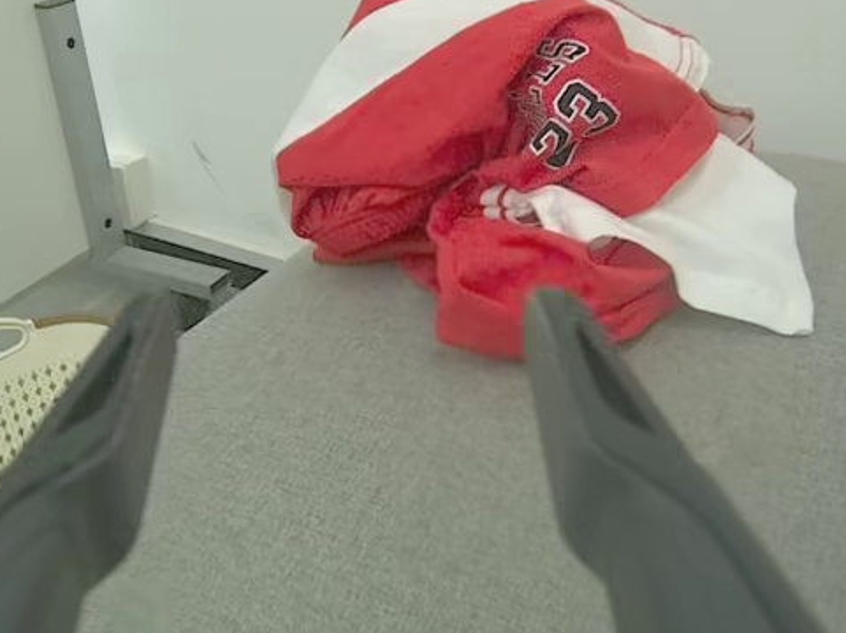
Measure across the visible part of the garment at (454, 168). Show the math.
Physical size ≈ 21.8 cm
Edges: (279, 183), (749, 143)
Size in the image = √((749 − 279)² + (183 − 143)²) = 472 px
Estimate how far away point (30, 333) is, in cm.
80.1
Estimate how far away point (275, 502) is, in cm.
30.9
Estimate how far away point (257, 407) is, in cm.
35.5
